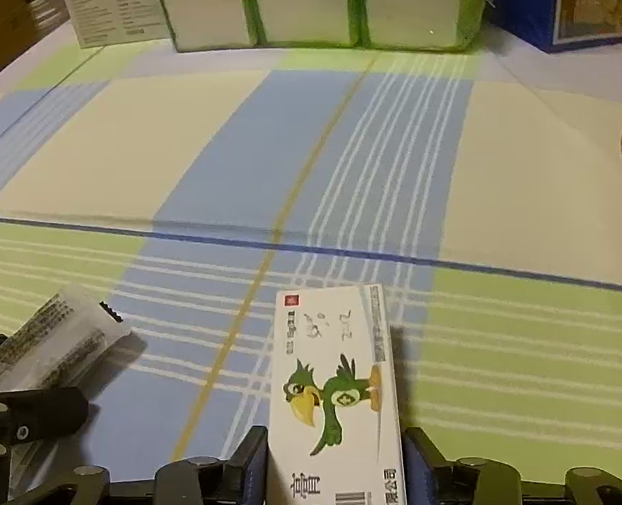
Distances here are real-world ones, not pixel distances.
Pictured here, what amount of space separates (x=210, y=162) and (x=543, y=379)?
0.706 feet

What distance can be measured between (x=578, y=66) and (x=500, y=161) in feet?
0.524

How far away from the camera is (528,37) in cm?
37.5

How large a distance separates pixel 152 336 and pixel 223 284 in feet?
0.129

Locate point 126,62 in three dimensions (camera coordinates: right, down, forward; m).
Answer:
(-0.169, -0.177, 0.438)

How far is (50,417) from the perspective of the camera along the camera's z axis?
16.7 cm

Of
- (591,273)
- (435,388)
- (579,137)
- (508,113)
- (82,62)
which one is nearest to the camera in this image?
(435,388)

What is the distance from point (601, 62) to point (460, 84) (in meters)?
0.136

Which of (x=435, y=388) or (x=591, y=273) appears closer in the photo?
(x=435, y=388)

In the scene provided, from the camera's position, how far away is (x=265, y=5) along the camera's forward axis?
38.1 centimetres

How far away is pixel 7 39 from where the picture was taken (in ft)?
3.557

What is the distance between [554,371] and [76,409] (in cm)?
18.3

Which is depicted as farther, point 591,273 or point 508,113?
point 508,113

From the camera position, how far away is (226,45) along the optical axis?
417 millimetres

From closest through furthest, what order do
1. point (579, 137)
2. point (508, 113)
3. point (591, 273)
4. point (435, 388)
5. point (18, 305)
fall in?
point (435, 388) → point (591, 273) → point (18, 305) → point (579, 137) → point (508, 113)

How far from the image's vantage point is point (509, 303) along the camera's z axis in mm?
203

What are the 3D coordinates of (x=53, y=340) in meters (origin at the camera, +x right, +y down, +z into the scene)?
(-0.106, 0.034, 0.194)

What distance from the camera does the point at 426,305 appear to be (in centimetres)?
20.8

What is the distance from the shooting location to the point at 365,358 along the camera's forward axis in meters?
0.147

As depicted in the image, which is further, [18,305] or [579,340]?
[18,305]

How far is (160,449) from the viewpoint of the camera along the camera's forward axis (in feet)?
0.575

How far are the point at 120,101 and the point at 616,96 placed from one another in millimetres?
369

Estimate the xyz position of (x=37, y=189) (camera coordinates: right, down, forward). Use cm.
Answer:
(-18.4, -4.7, 31.6)
